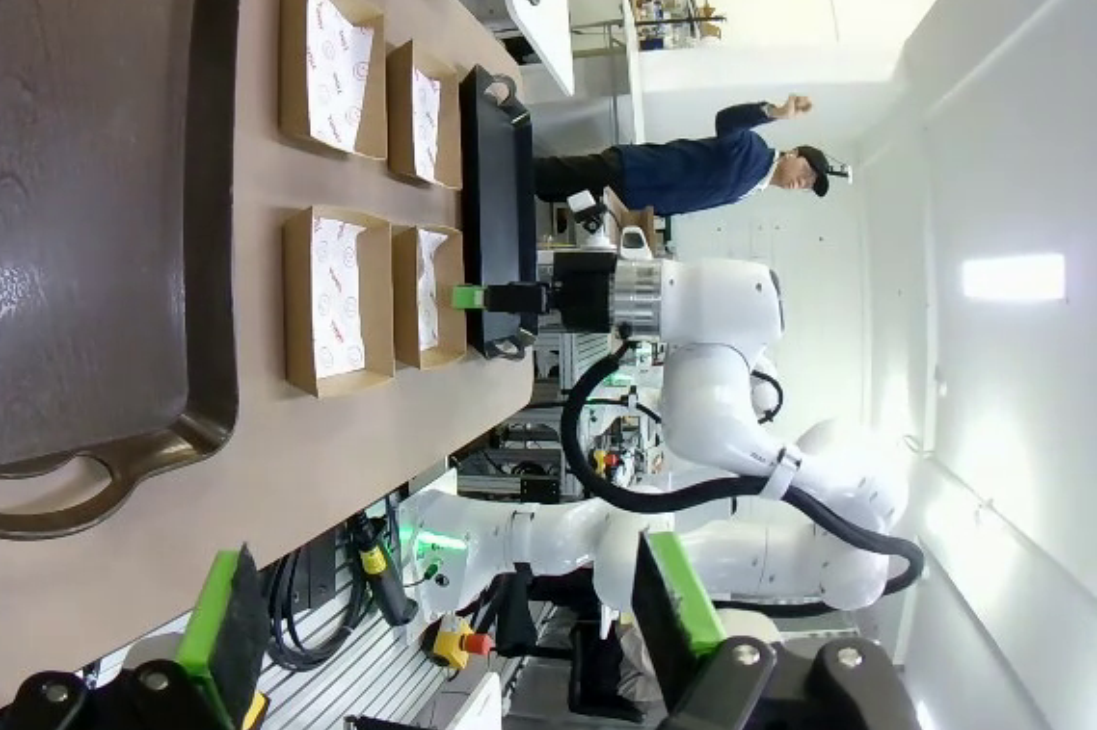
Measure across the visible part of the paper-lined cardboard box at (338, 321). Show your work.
Physical size ≈ 15.4 cm
Endpoints: (335, 208), (341, 393)
Apparent size = √((341 − 335)² + (393 − 208)²) = 185 px
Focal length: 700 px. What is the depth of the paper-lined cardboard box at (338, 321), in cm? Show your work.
Distance from the camera = focal length × physical size / apparent size = 700 × 15.4 / 185 = 58.3 cm
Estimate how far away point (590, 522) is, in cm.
100.2
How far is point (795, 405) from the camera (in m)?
4.65
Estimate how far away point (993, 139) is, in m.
2.25
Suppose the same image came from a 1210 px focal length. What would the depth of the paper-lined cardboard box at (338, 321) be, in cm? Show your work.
Distance from the camera = focal length × physical size / apparent size = 1210 × 15.4 / 185 = 100.7 cm
